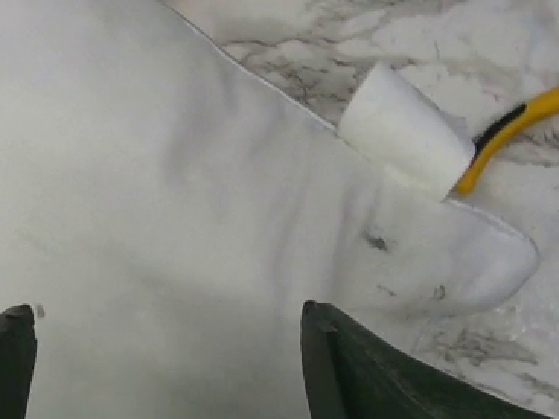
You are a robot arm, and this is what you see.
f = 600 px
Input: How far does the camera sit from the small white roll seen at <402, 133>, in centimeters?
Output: 21.1 centimeters
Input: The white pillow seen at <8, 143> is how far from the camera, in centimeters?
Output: 20.3 centimeters
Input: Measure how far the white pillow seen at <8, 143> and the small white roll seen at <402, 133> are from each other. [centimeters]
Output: 13.8 centimeters
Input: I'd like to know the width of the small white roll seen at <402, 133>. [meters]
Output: 0.047 meters
